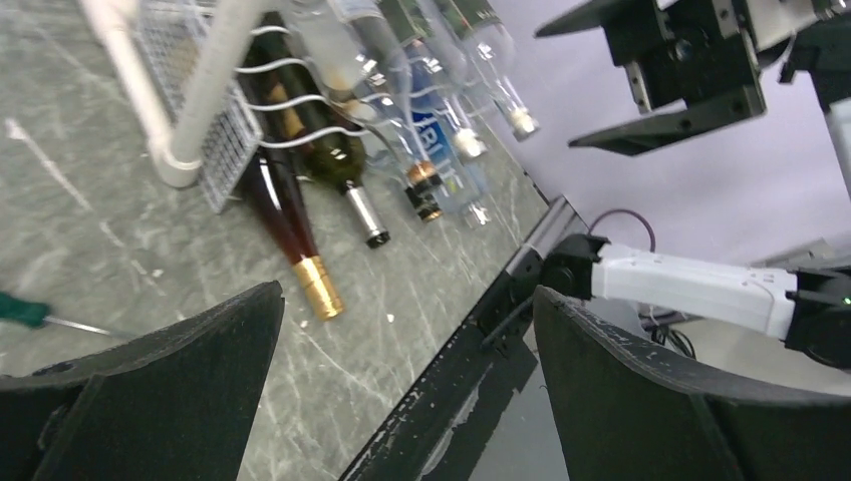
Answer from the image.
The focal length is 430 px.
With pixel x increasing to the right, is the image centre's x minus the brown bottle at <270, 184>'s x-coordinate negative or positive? Positive.
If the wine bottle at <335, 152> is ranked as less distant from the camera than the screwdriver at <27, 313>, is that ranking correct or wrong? Wrong.
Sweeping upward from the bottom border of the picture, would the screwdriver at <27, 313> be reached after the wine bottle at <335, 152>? No.
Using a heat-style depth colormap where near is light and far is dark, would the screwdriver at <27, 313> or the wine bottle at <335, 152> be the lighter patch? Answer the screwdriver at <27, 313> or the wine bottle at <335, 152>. The screwdriver.
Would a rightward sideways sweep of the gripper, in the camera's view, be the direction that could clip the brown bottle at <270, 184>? No.
